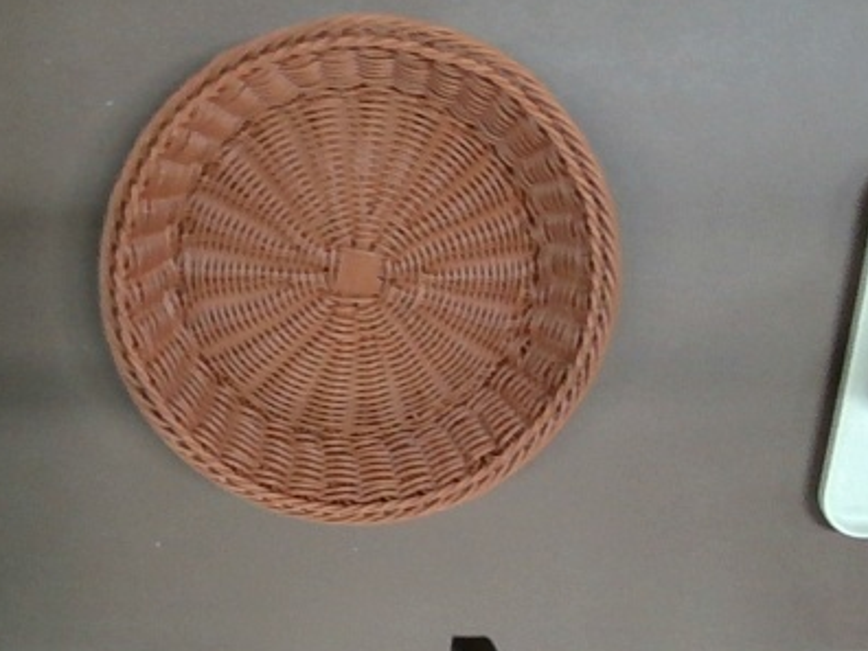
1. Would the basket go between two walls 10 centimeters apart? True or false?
False.
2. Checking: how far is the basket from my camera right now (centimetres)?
Around 51.5 centimeters.
